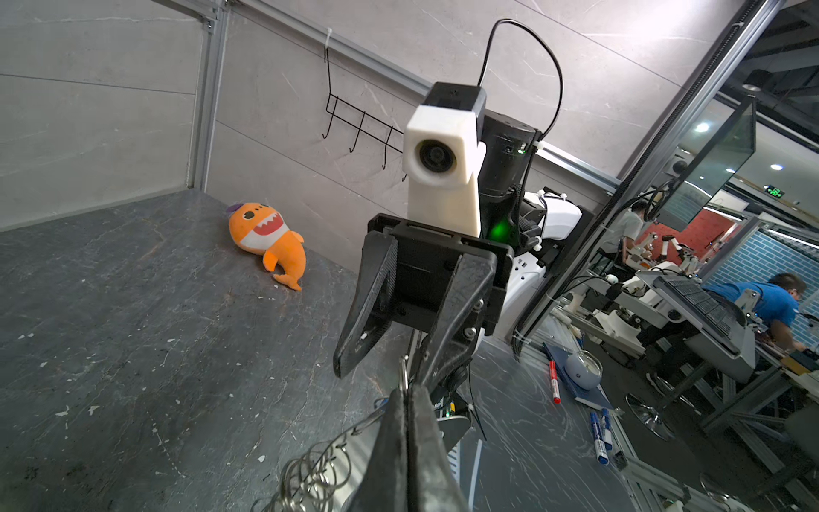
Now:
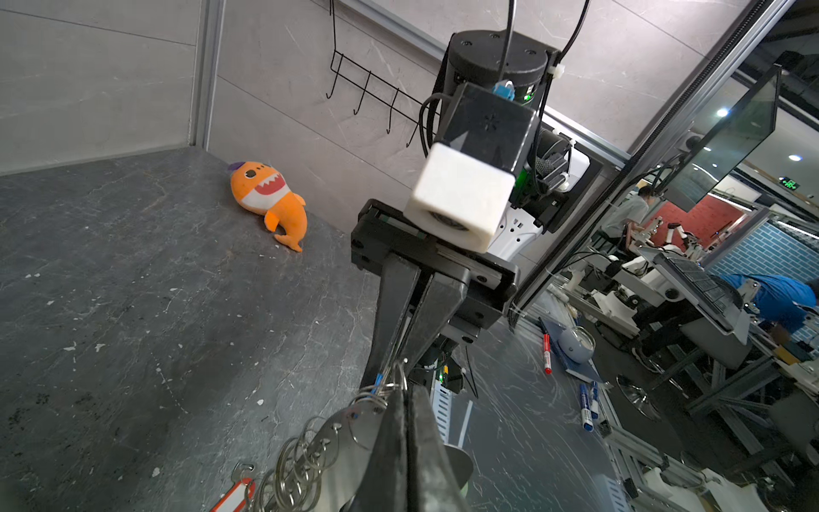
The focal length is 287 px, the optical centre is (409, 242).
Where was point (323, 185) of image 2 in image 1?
[321, 220]
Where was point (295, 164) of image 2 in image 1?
[293, 202]
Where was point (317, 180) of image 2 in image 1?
[314, 216]
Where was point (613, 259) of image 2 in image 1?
[612, 281]
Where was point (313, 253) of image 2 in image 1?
[313, 291]
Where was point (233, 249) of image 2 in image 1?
[232, 292]
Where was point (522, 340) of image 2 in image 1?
[528, 369]
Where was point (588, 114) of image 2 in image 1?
[576, 143]
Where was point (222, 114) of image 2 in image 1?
[220, 156]
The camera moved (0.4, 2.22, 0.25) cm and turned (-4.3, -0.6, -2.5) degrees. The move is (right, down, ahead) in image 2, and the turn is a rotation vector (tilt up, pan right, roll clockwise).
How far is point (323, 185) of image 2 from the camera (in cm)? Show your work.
Same point in image 1: (321, 220)
Lens distortion: small
Without the rotation = (321, 220) rotated by (4.3, 0.6, 2.5) degrees = (325, 194)
Shift in y = 194 − 185 = 9 px, too small to triangulate
Estimated depth ≈ 82.9 cm
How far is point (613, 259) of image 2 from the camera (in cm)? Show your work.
Same point in image 1: (612, 281)
Lens distortion: small
Without the rotation = (612, 281) rotated by (4.3, 0.6, 2.5) degrees = (613, 268)
Shift in y = 268 − 259 = 9 px, too small to triangulate
Estimated depth ≈ 72.3 cm
